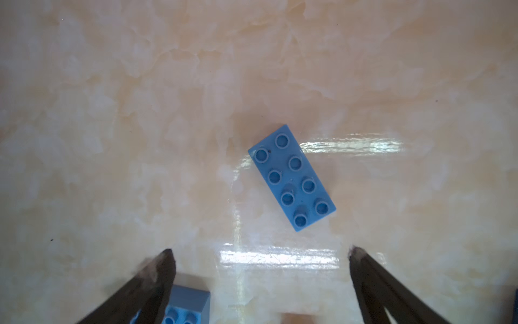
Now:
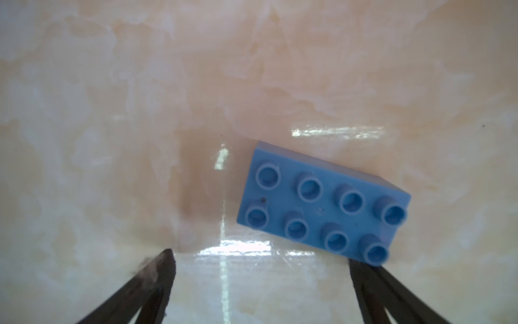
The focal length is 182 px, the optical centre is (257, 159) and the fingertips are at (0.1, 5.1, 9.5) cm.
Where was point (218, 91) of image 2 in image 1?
[260, 88]
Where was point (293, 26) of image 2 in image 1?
[306, 45]
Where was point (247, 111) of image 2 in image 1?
[278, 100]
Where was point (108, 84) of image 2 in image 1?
[192, 87]
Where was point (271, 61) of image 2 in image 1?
[293, 68]
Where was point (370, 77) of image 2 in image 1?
[357, 73]
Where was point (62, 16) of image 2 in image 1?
[168, 49]
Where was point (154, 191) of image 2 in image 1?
[216, 155]
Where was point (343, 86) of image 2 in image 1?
[339, 80]
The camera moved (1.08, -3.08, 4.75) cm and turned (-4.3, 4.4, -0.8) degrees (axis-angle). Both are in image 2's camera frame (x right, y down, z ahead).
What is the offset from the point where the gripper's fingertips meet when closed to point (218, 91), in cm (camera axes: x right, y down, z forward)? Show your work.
Match in image 1: (260, 88)
Lens distortion: small
With the camera's turn undone = (260, 88) rotated by (4.3, -4.4, 0.8) degrees = (247, 72)
Disparity in x = 247 - 218 = 29 px
Pixels from centre = 247 - 257 = -10 px
Depth = (focal length * move right - pixels from centre * move ahead) / disparity = (182 * 1.08 - (-10) * 4.75) / 29 = (196.56 - (-47.5)) / 29 = 244.06 / 29 = 8.4 cm
Right of the camera: about -1.8 cm
Down from the camera: about -2.9 cm
From the fingertips = (right, down, depth) - fingertips = (-1.8, -2.9, 8.4) - (0.1, 5.1, 9.5) = (-1.9, -8.0, -1.1) cm
Is that point where the fingertips would close? no
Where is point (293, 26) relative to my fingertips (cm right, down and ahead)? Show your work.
Match in image 1: (306, 45)
Lens distortion: small
With the camera's turn undone = (306, 45) rotated by (4.3, -4.4, 0.8) degrees = (295, 28)
Disparity in x = 295 - 293 = 2 px, too small to triangulate
Estimated depth: about 8.0 cm
Right of the camera: about 1.6 cm
Down from the camera: about -5.5 cm
From the fingertips = (right, down, depth) - fingertips = (1.6, -5.5, 8.0) - (0.1, 5.1, 9.5) = (1.5, -10.6, -1.5) cm
Is that point where the fingertips would close? no
